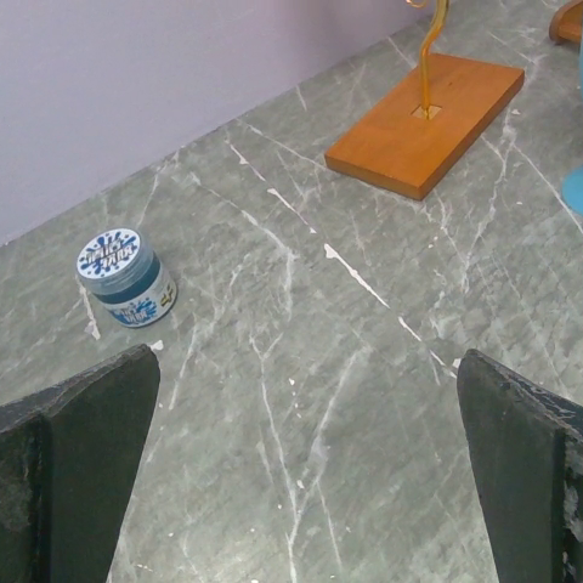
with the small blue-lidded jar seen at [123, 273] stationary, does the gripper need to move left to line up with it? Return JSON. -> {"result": true}
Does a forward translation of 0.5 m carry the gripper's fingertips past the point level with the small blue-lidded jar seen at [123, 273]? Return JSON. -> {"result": true}
